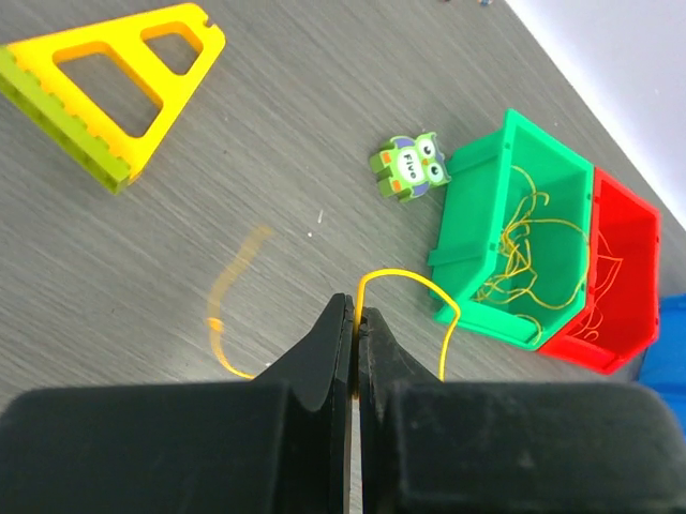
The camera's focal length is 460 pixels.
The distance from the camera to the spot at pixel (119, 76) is 30.9 cm.
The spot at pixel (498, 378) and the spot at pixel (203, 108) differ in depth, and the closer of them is the spot at pixel (203, 108).
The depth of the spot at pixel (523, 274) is 43.8 cm.
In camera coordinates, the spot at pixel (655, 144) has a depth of 59.9 cm.
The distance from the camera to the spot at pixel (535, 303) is 41.8 cm.
